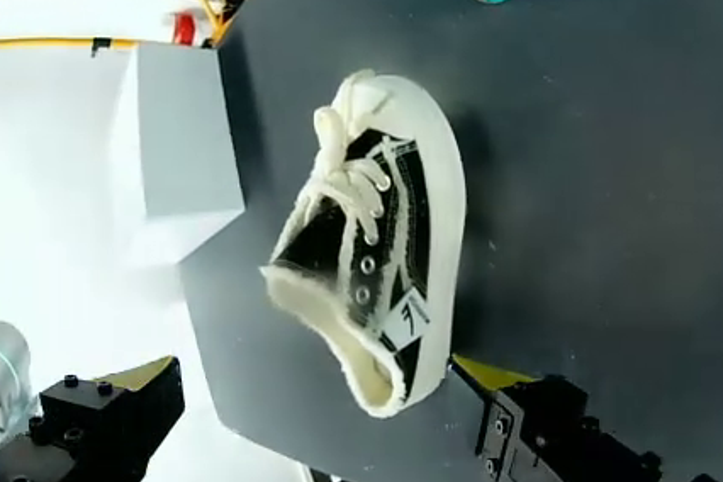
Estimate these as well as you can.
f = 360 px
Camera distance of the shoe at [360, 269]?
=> 209mm
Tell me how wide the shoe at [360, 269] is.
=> 122mm
